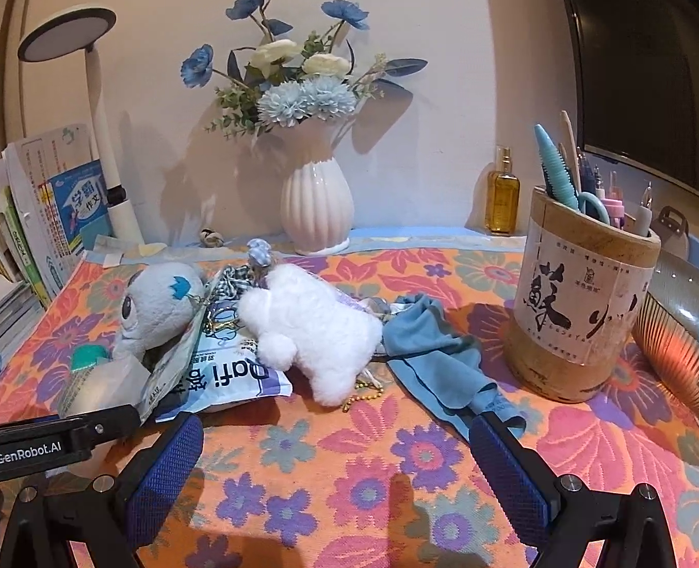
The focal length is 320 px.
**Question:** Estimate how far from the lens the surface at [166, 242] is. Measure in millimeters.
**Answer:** Its depth is about 524mm.

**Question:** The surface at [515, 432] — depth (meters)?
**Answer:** The surface at [515, 432] sits about 0.152m away.

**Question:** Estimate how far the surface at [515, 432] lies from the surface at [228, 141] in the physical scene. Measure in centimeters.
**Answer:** Estimated: 50.9cm.

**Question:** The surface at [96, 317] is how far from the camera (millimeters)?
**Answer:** Approximately 304mm.

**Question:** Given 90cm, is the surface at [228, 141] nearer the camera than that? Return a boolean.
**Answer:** true

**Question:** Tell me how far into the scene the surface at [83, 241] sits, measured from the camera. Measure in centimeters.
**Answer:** Looks like 40.7cm.

